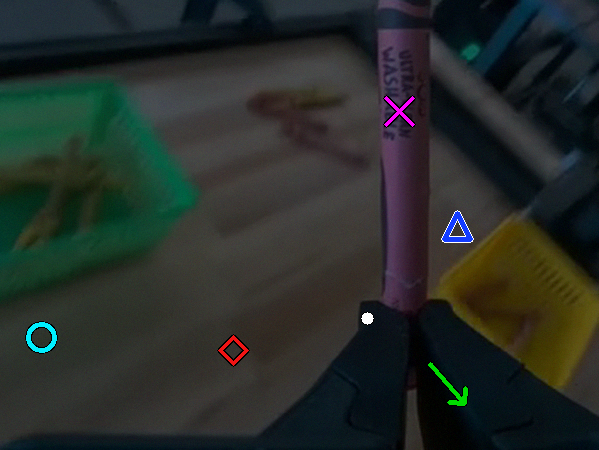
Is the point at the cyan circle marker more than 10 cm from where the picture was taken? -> yes
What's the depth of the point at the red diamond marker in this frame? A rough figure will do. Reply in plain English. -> The point at the red diamond marker lies at roughly 35 cm from the camera.
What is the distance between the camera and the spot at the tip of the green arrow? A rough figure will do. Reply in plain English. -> The spot at the tip of the green arrow appears at a camera distance of 7 cm.
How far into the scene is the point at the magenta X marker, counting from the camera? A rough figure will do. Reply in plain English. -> The scene depth at the point at the magenta X marker is 9 cm.
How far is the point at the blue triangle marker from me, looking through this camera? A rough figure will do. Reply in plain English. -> The photo places the point at the blue triangle marker at a depth of 53 cm.
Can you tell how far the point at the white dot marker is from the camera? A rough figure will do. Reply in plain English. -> From the lens, the point at the white dot marker is about 9 cm away.
